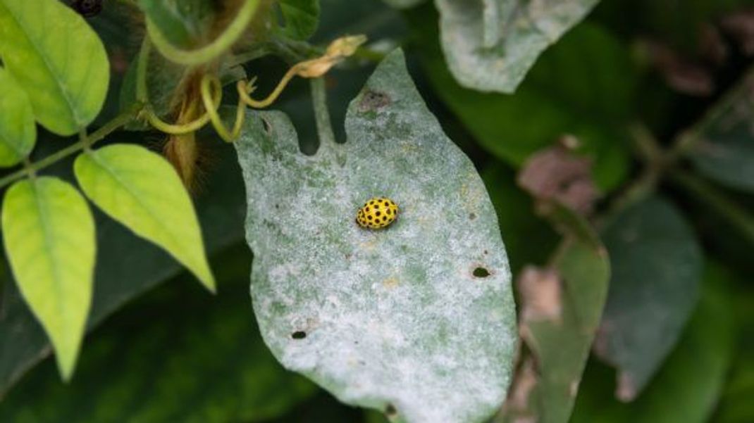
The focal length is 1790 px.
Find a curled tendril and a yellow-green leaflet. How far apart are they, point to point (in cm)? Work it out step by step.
Curled tendril: at (191, 124), depth ≈ 16.2 cm
Yellow-green leaflet: at (146, 201), depth ≈ 14.7 cm
Difference in the image plane ≈ 0.7 cm
Depth difference = 16.2 − 14.7 = 1.5 cm
Total distance = √(difference in the image plane² + depth difference²) = √(0.7² + 1.5²) = 1.7 cm
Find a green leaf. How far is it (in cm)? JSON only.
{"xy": [390, 274], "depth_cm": 16.5}
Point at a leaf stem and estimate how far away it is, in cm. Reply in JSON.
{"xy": [322, 111], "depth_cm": 17.9}
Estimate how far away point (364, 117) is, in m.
0.172
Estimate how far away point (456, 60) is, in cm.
19.0
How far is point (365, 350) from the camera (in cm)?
15.9
